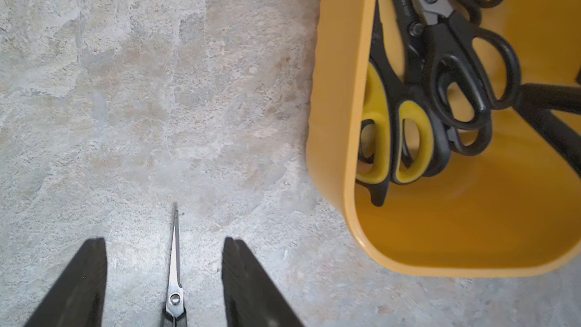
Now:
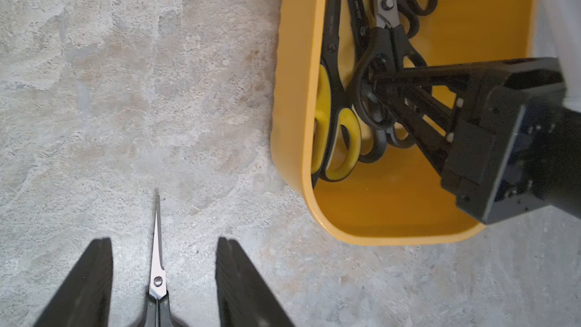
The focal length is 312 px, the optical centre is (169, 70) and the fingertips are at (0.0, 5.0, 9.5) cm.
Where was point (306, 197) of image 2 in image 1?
[347, 213]
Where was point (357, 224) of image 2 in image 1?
[401, 249]
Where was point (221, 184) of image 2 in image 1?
[245, 200]
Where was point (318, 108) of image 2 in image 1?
[369, 110]
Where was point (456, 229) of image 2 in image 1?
[522, 263]
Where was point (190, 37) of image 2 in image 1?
[214, 42]
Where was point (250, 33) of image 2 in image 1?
[280, 37]
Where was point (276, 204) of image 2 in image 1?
[306, 224]
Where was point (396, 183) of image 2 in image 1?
[453, 201]
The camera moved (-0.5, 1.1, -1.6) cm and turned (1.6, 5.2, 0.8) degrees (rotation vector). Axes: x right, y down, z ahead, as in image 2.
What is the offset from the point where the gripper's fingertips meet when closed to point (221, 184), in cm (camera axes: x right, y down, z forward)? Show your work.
In image 1: (245, 200)
Lens distortion: small
With the camera's turn undone = (245, 200) rotated by (-1.6, -5.2, -0.8) degrees = (218, 207)
Parallax in y = 207 − 184 = 23 px
Pixels from centre = 207 − 70 = 137 px
Depth = (focal length × move down − pixels from centre × move ahead) ÷ parallax = (312 × 1.1 − 137 × (-1.6)) ÷ 23 = (343.2 − (-219.2)) ÷ 23 = 562.4 ÷ 23 = 24.5 cm
Right of the camera ≈ 4.1 cm
Down from the camera ≈ 8.3 cm
From the fingertips = (right, down, depth) − fingertips = (4.1, 8.3, 24.5) − (0.0, 5.0, 9.5) = (4.1, 3.3, 15.0) cm
Would the fingertips close on that exact spot? no
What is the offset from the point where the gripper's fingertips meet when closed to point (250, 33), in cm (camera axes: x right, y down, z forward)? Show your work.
In image 1: (280, 37)
Lens distortion: small
With the camera's turn undone = (280, 37) rotated by (-1.6, -5.2, -0.8) degrees = (248, 45)
Parallax in y = 45 − 33 = 12 px
Pixels from centre = 45 − 70 = -25 px
Depth = (focal length × move down − pixels from centre × move ahead) ÷ parallax = (312 × 1.1 − (-25) × (-1.6)) ÷ 12 = (343.2 − 40) ÷ 12 = 303.2 ÷ 12 = 25.3 cm
Right of the camera ≈ 6.6 cm
Down from the camera ≈ -2.8 cm
From the fingertips = (right, down, depth) − fingertips = (6.6, -2.8, 25.3) − (0.0, 5.0, 9.5) = (6.6, -7.8, 15.8) cm
Would the fingertips close on that exact spot? no
